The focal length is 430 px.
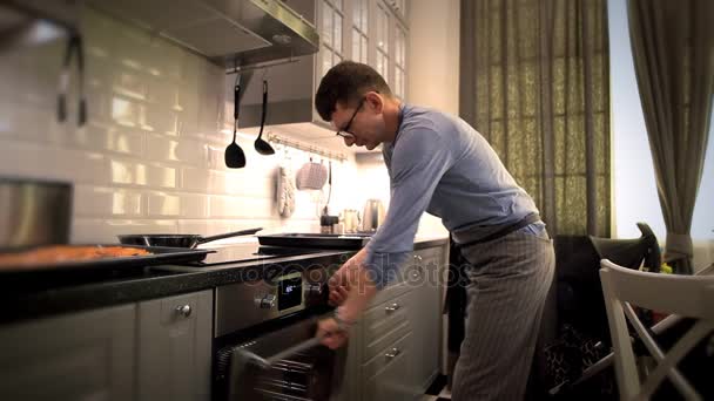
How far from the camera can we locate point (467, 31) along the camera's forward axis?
2.81m

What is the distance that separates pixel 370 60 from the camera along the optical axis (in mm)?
2324

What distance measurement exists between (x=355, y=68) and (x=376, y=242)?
1.61 feet

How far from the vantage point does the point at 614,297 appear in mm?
1104

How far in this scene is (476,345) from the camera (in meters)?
1.24

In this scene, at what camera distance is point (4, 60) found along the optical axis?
0.39 meters

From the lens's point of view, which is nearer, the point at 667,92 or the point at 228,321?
the point at 228,321

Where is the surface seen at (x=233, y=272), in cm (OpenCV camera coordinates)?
(-28, 16, 95)

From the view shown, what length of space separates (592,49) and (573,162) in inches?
26.4

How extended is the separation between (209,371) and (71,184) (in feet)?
1.70

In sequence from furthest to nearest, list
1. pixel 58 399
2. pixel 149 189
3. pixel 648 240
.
pixel 648 240, pixel 149 189, pixel 58 399

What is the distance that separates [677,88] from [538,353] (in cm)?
165

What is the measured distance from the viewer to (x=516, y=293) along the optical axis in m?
1.21

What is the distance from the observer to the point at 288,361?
1.10 metres

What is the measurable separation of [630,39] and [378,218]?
181 cm

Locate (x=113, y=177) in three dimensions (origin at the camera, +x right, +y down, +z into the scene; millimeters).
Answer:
(-701, -66, 1223)

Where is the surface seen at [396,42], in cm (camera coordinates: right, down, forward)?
(26, -103, 278)

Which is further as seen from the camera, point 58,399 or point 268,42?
point 268,42

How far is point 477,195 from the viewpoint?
1208mm

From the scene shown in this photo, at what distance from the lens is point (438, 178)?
103 centimetres

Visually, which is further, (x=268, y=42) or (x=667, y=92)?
(x=667, y=92)

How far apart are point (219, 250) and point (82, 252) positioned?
83 cm

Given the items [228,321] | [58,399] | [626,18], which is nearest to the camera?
[58,399]
